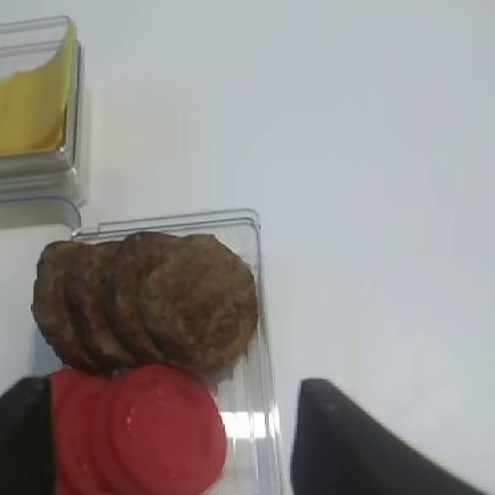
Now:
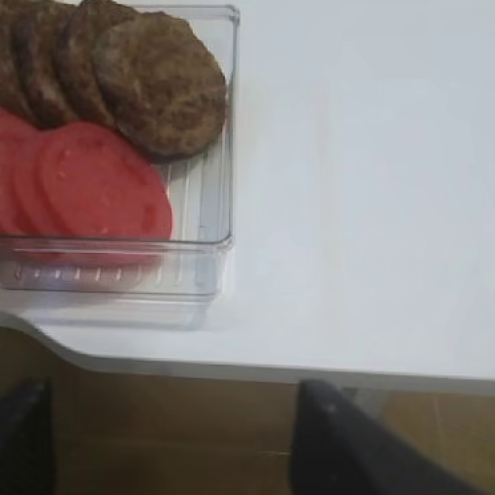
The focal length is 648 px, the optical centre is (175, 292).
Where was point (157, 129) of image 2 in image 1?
[202, 360]
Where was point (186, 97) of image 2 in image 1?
[222, 311]
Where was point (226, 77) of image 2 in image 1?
[254, 273]
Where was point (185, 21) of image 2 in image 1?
[212, 235]
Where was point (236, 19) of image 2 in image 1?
[256, 225]
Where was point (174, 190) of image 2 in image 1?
[223, 393]
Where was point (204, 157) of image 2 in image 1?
[244, 354]
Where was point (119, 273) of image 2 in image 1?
out of view
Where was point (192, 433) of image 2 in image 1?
hidden
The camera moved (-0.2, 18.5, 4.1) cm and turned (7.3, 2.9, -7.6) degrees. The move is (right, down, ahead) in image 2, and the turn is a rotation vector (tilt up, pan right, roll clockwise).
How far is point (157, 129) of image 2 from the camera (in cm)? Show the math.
Match in image 1: (202, 360)
Lens distortion: small
Without the rotation = (202, 360) rotated by (-7.3, -2.9, 7.6) degrees = (154, 446)
Shift in y = 446 - 129 = 317 px
Pixels from centre = 446 - 292 = 154 px
Depth = (focal length * move down - pixels from centre * move ahead) / shift = (648 * 18.5 - 154 * 4.1) / 317 = (11988 - 631.4) / 317 = 11356.6 / 317 = 35.8 cm
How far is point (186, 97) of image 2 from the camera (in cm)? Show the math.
Match in image 1: (222, 311)
Lens distortion: small
Without the rotation = (222, 311) rotated by (-7.3, -2.9, 7.6) degrees = (181, 398)
Shift in y = 398 - 97 = 301 px
Pixels from centre = 398 - 292 = 106 px
Depth = (focal length * move down - pixels from centre * move ahead) / shift = (648 * 18.5 - 106 * 4.1) / 301 = (11988 - 434.6) / 301 = 11553.4 / 301 = 38.4 cm
